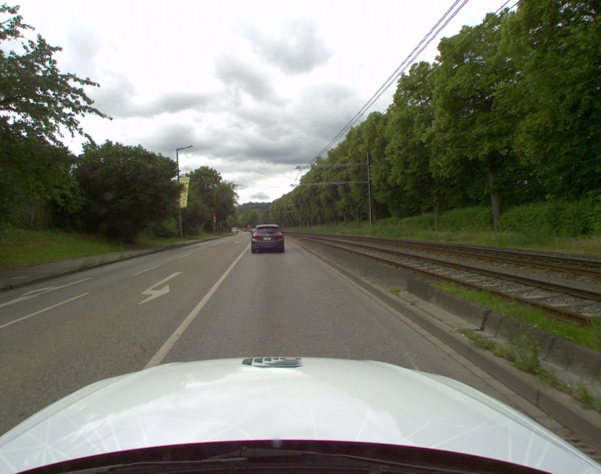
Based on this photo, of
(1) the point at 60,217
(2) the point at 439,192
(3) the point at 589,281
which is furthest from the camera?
(2) the point at 439,192

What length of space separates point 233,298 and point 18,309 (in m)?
4.28

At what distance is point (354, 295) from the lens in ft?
24.6

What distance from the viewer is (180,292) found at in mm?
7908

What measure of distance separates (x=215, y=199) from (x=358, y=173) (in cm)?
3842

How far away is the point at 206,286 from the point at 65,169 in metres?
10.1

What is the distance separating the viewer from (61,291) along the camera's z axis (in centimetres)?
881

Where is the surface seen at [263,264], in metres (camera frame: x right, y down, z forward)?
(-1.41, 1.00, 13.25)

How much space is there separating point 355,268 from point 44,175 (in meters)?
11.1

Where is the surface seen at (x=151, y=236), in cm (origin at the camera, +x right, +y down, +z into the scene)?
(-1536, -2, 3585)

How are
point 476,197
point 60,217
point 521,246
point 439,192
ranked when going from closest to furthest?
point 521,246 → point 60,217 → point 476,197 → point 439,192

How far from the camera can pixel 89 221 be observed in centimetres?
2655

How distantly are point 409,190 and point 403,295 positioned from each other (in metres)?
32.0

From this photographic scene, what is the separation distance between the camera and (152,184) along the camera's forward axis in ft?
83.9

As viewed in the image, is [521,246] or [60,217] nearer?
[521,246]

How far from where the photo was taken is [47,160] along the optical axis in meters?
11.6

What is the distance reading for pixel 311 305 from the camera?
682 cm

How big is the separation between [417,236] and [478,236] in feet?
17.7

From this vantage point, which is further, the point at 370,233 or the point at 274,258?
the point at 370,233

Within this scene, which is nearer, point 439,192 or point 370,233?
point 439,192

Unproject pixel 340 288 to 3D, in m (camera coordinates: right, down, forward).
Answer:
(0.85, 1.14, 8.35)

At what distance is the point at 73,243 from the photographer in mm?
20715

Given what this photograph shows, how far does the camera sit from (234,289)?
327 inches
